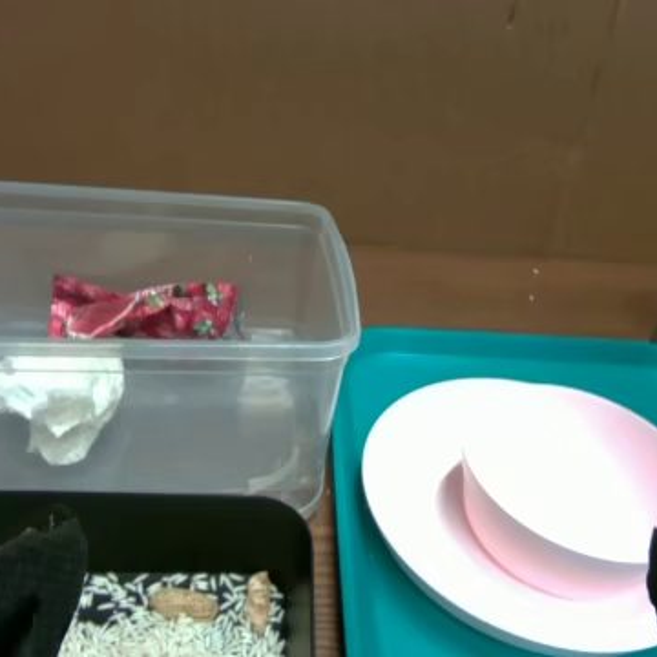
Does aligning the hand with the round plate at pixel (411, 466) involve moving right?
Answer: yes
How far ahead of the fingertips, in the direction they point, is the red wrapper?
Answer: roughly 26.8 cm
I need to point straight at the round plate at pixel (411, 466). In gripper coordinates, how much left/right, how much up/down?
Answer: right 2.3 cm and down 13.8 cm
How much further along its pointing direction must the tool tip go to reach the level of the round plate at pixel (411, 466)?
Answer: roughly 18.9 cm
